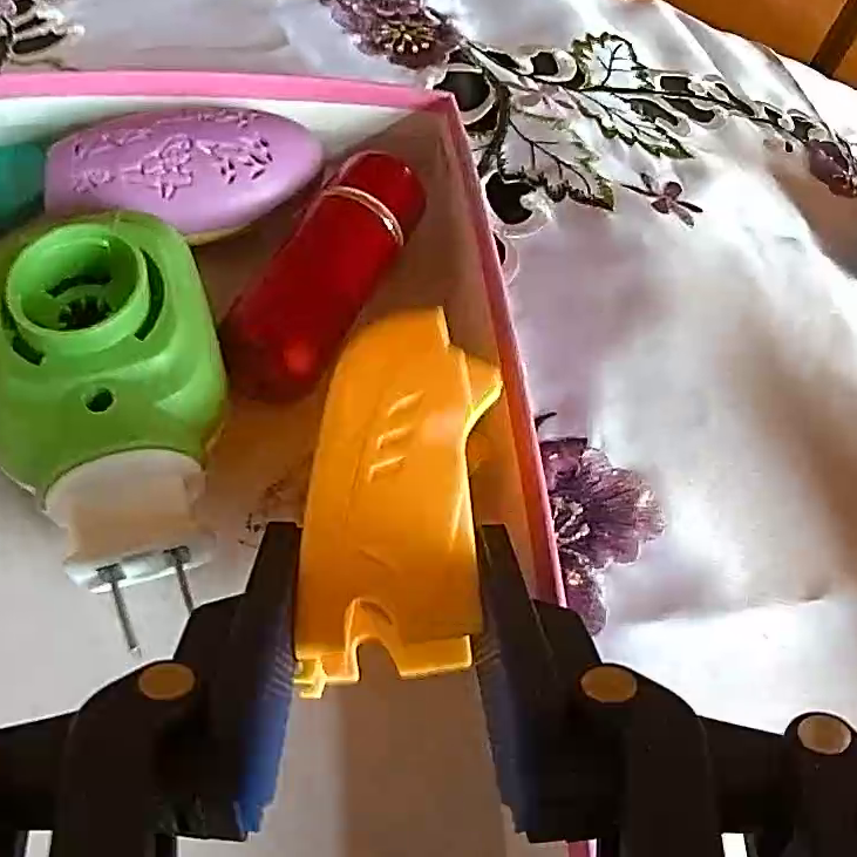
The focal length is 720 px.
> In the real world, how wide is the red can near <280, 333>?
Edge to edge, the red can near <280, 333> spans 0.023 meters.
